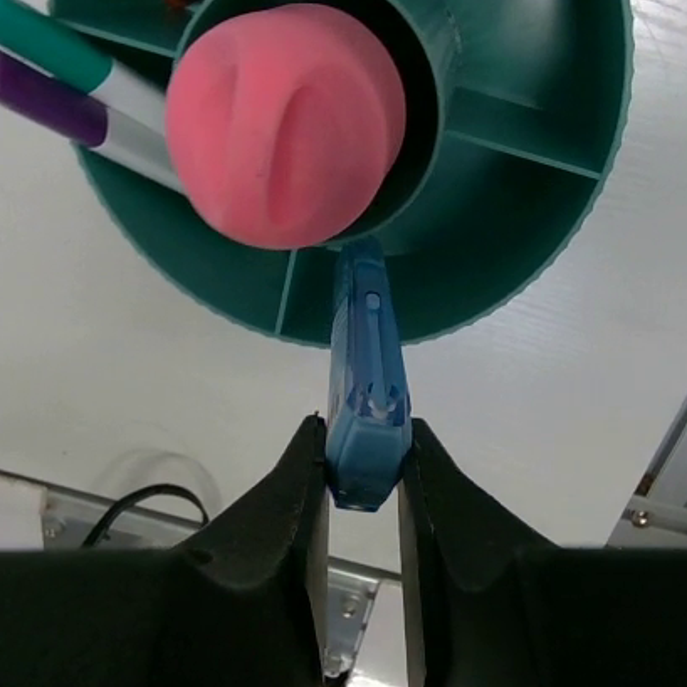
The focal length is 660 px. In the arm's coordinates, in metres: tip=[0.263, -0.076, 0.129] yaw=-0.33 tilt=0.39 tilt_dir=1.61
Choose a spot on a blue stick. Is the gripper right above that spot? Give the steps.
Blue stick: pixel (368, 363)
Where the gripper would land: (402, 290)
Gap right in the image ≈ 0.004 m
Gap up in the image ≈ 0.027 m, ignoring height (the point only appears below the landing spot because of the viewpoint)
Image right, in the arm's axes = (cos(yaw), sin(yaw)) = (cos(-0.33), sin(-0.33)) = (0.946, -0.324)
Image up, in the arm's axes = (-sin(yaw), cos(yaw)) = (0.324, 0.946)
Move = gap right * image right + gap up * image up = 0.004 * (0.946, -0.324) + 0.027 * (0.324, 0.946) = (0.013, 0.024) m
Goal = tip + move = (0.263, -0.076) + (0.013, 0.024) = (0.276, -0.052) m
Length of the move = sqrt(0.013^2 + 0.024^2) = 0.027 m
Lined up (within 0.02 m)? 0.027 >= 0.02, so no
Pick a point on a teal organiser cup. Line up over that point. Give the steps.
Teal organiser cup: pixel (534, 140)
Where the gripper would land: (402, 290)
Gap right in the image ≈ 0.037 m
Gap up in the image ≈ 0.051 m
Image right, in the arm's axes = (cos(yaw), sin(yaw)) = (cos(-0.33), sin(-0.33)) = (0.946, -0.324)
Image up, in the arm's axes = (-sin(yaw), cos(yaw)) = (0.324, 0.946)
Move = gap right * image right + gap up * image up = 0.037 * (0.946, -0.324) + 0.051 * (0.324, 0.946) = (0.052, 0.036) m
Goal = tip + move = (0.263, -0.076) + (0.052, 0.036) = (0.315, -0.040) m
Length of the move = sqrt(0.052^2 + 0.036^2) = 0.063 m
Already lined up (within 0.02 m)? 0.063 >= 0.02, so no
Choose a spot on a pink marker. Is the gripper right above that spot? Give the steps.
Pink marker: pixel (286, 126)
Where the gripper would land: (402, 290)
Gap right in the image ≈ -0.010 m
Gap up in the image ≈ 0.069 m
Image right, in the arm's axes = (cos(yaw), sin(yaw)) = (cos(-0.33), sin(-0.33)) = (0.946, -0.324)
Image up, in the arm's axes = (-sin(yaw), cos(yaw)) = (0.324, 0.946)
Move = gap right * image right + gap up * image up = -0.010 * (0.946, -0.324) + 0.069 * (0.324, 0.946) = (0.013, 0.069) m
Goal = tip + move = (0.263, -0.076) + (0.013, 0.069) = (0.276, -0.007) m
Length of the move = sqrt(0.013^2 + 0.069^2) = 0.070 m
Lined up (within 0.02 m)? 0.070 >= 0.02, so no
